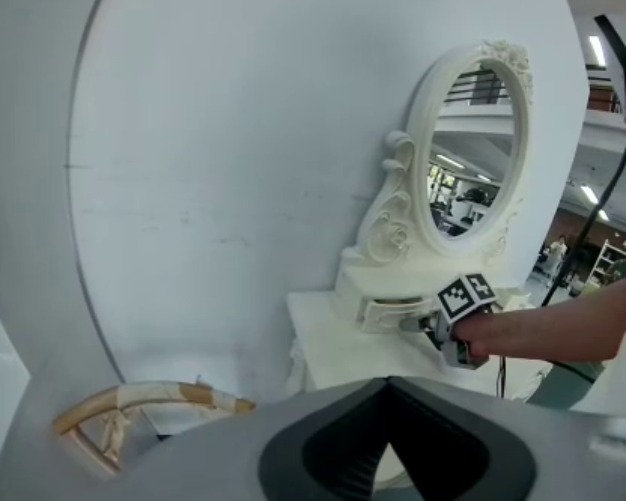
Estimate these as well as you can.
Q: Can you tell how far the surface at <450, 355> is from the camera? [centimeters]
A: 31.4cm
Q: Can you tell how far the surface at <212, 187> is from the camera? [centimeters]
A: 48.7cm
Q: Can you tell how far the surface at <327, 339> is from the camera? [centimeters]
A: 46.1cm
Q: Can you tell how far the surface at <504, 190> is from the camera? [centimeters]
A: 71.1cm
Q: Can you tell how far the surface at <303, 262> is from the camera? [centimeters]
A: 59.8cm
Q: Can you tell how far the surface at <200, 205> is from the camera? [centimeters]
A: 49.4cm
